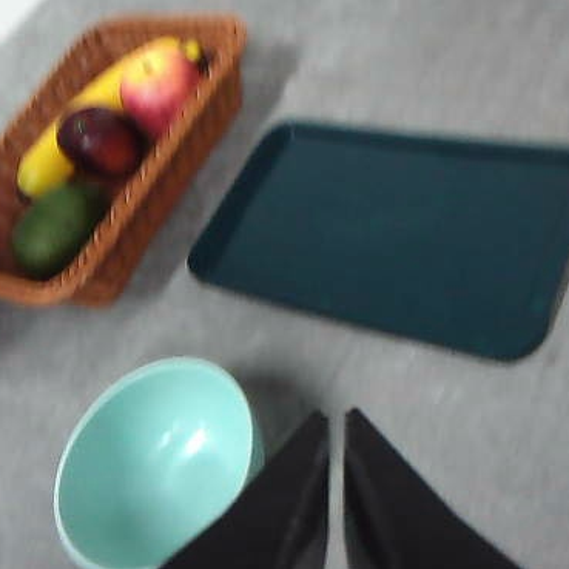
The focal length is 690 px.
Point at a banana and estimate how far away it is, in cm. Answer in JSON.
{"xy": [45, 167], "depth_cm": 57.6}
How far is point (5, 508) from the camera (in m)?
0.461
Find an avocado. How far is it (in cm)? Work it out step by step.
Position in the image: (60, 225)
Opposite edges: (20, 266), (87, 193)
Apparent span = sqrt((87 - 20)^2 + (266 - 193)^2) = 99 px
Real span: about 7.2 cm
Distance from the camera = focal length * real span / apparent span = 690 * 7.2 / 99 = 50.2 cm
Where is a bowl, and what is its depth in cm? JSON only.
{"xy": [154, 467], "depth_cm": 42.3}
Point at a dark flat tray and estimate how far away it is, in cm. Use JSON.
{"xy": [406, 228], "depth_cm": 47.2}
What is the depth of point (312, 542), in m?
0.096
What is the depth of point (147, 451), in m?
0.423
